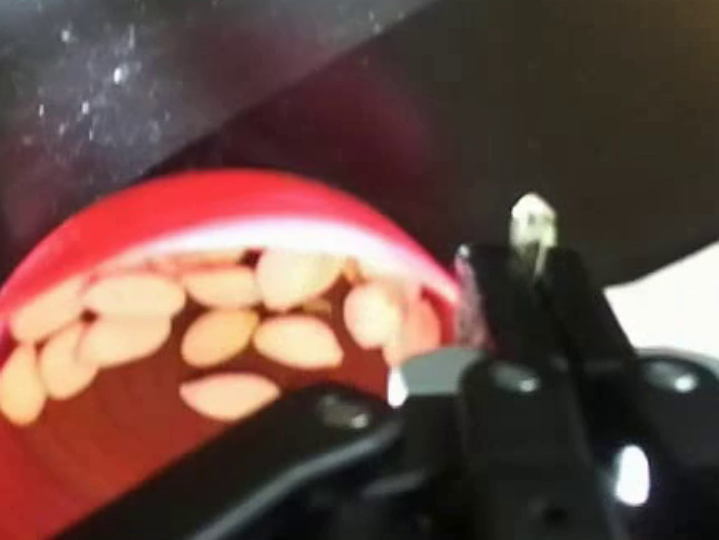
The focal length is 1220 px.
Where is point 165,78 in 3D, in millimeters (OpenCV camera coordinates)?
(-37, -36, 226)

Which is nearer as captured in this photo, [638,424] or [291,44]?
[638,424]

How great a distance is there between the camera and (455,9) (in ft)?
0.740

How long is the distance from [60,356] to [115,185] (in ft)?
0.124

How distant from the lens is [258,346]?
9.87 inches

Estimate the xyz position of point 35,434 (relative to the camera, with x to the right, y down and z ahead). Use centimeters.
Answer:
(-6.8, 3.4, 25.6)

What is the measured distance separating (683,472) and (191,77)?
0.140 m

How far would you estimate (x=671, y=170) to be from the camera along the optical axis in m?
0.251

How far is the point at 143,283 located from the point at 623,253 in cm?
10.1

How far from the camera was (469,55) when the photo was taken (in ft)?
0.758

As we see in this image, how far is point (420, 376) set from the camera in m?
0.142

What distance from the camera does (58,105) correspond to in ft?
0.741

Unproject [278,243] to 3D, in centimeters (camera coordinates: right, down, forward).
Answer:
(-1.5, -0.5, 21.8)

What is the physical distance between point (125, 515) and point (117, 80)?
134 mm

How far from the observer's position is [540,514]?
100 mm

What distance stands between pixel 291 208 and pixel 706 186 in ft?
0.294

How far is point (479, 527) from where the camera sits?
0.099 m

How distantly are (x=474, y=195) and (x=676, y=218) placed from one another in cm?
4.4

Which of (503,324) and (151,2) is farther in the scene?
(151,2)

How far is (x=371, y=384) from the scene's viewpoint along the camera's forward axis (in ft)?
0.842
